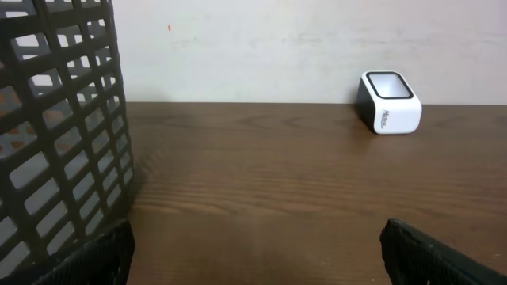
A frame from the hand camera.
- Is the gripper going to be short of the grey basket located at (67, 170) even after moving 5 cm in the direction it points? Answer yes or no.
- yes
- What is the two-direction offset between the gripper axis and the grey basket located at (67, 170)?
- The gripper should go 14.3 cm to the left and 3.3 cm down.
